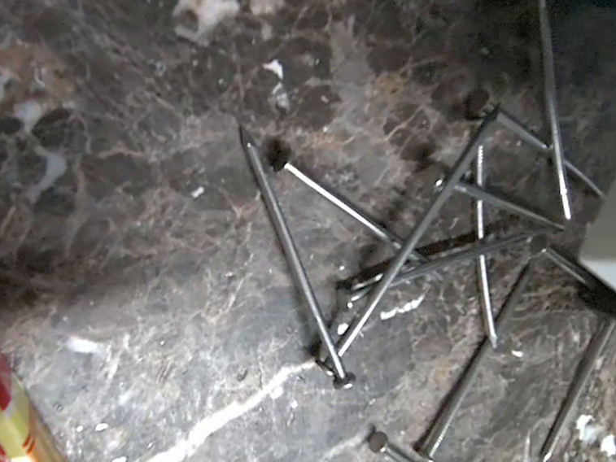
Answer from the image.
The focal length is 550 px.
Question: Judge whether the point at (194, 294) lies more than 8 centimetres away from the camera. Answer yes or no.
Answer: Yes

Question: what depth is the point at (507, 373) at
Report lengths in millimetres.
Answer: 212 millimetres

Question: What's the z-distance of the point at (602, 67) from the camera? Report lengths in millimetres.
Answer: 209 millimetres

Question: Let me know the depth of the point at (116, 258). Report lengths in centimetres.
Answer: 13.0 centimetres

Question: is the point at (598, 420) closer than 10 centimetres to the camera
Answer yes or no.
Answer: No

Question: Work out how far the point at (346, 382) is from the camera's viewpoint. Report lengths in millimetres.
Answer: 158 millimetres

